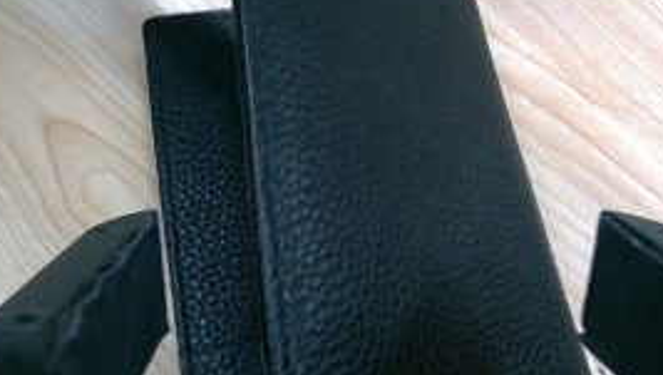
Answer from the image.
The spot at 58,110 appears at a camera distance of 6.0 inches.
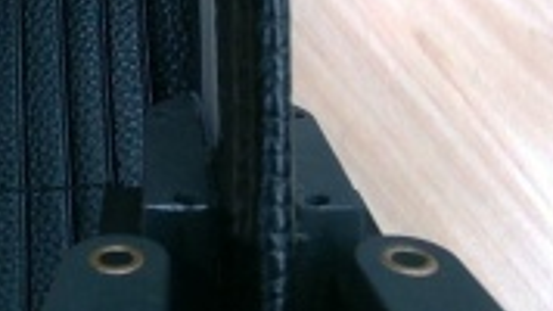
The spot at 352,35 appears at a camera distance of 11.0 inches.
